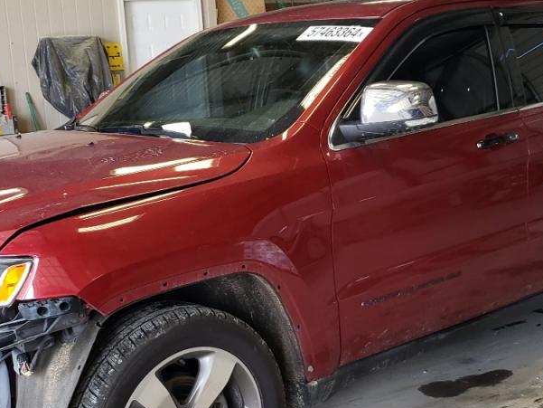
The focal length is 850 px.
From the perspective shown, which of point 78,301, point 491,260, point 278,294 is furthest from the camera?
point 491,260

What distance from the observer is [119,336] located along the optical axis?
2.32 m

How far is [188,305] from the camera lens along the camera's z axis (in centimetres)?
247

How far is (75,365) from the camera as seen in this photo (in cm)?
222

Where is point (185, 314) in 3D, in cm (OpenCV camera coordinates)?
(-25, 32, 242)

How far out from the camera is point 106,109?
359 centimetres

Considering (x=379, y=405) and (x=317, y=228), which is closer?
(x=317, y=228)

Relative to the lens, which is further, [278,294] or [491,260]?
[491,260]

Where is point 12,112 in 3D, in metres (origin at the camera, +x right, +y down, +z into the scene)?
(-2.69, -0.94, 8.80)

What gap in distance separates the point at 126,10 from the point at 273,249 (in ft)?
23.9

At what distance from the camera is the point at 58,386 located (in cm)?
222

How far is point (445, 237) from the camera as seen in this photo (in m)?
3.08

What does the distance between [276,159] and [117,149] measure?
55 centimetres

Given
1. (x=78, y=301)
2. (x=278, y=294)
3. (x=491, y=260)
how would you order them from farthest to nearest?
(x=491, y=260) > (x=278, y=294) > (x=78, y=301)

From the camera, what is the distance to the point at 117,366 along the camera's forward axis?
7.44 ft

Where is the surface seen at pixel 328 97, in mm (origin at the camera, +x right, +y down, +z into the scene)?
(187, -349, 2828)

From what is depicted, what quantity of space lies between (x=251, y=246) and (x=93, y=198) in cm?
50

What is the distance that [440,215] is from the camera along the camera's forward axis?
304 centimetres

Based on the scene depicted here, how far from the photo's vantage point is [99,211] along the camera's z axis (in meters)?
2.29

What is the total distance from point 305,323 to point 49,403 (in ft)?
2.82

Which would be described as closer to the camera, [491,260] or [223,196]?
[223,196]

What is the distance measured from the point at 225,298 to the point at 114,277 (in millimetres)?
508

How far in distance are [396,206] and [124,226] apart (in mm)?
1029
